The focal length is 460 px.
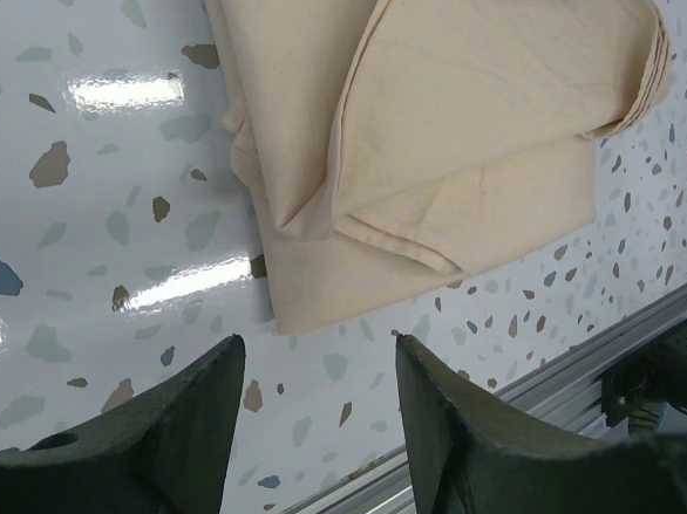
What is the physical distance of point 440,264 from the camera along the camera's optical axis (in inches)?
9.52

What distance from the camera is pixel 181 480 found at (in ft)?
0.280

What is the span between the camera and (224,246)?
249 mm

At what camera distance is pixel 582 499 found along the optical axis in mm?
44

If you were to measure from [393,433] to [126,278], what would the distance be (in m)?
0.223

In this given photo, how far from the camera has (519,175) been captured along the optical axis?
0.275 meters

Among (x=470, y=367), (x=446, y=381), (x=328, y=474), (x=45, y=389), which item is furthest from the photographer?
(x=470, y=367)

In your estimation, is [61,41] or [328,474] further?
[328,474]

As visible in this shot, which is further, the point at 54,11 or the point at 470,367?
the point at 470,367

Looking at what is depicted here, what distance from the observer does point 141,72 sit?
214 mm

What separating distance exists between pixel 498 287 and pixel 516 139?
0.512 ft

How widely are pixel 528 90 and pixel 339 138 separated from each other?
129 millimetres

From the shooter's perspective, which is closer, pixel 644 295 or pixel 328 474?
pixel 328 474

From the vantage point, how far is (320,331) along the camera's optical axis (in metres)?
0.291

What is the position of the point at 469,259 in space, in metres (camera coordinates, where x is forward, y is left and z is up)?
(0.253, -0.070, -0.001)

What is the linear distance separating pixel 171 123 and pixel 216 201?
0.044 meters

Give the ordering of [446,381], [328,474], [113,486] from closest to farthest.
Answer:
[113,486] < [446,381] < [328,474]

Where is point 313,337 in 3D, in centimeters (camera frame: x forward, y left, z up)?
(28.9, 1.9, -5.1)

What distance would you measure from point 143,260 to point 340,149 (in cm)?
11.5

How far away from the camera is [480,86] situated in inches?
9.26

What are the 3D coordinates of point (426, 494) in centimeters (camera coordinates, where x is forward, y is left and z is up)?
(10.0, -1.8, -5.3)

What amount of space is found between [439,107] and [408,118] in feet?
0.064

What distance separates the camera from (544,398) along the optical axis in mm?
443
